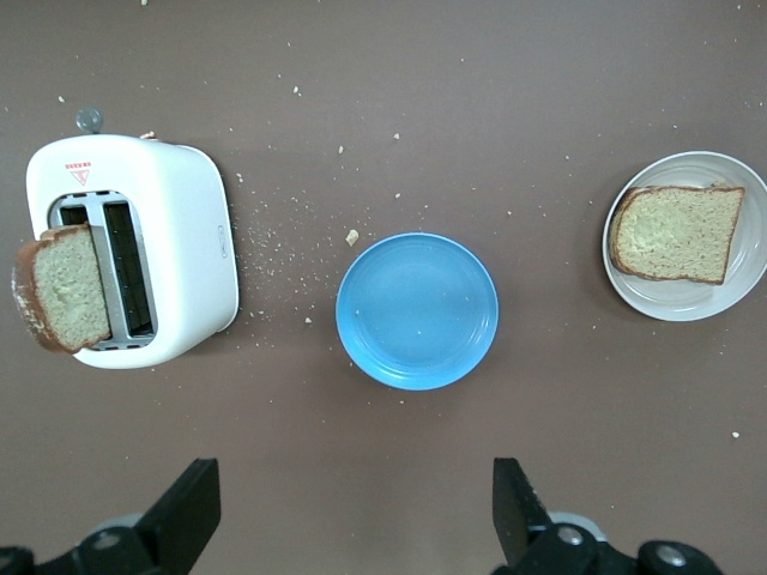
- To hide the toaster, which half of the photo should you cover, the right or left?
- left
- Which direction, left or right, in the camera's frame, would you tell someone to slide the gripper so it sits level with the toaster side to side?
- left
